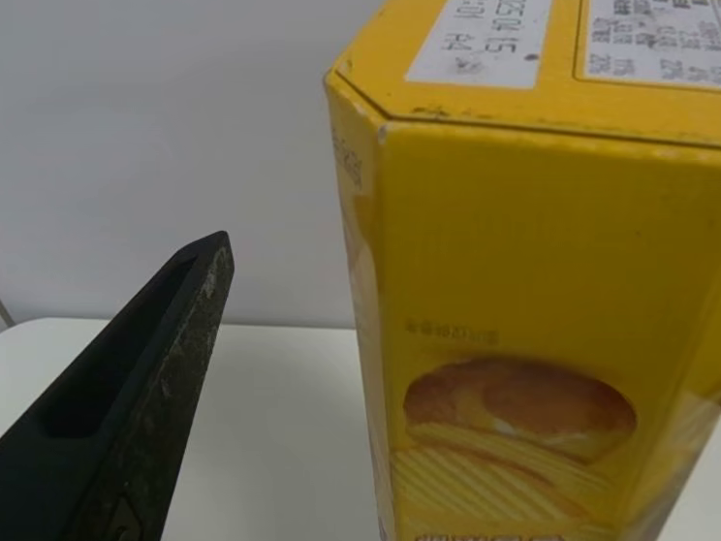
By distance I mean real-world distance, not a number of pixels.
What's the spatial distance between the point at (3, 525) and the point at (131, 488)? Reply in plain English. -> In the real scene, the point at (3, 525) and the point at (131, 488) are separated by 15 millimetres, point to point.
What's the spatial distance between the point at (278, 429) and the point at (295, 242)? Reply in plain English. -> In the real scene, the point at (278, 429) and the point at (295, 242) are separated by 88 millimetres, point to point.
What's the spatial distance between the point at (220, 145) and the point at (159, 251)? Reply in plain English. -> In the real scene, the point at (220, 145) and the point at (159, 251) are separated by 77 millimetres, point to point.
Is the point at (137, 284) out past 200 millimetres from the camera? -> yes
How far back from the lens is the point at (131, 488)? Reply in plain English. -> In this image, the depth of the point at (131, 488) is roughly 78 millimetres.
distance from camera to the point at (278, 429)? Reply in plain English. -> The point at (278, 429) sits 296 millimetres from the camera.
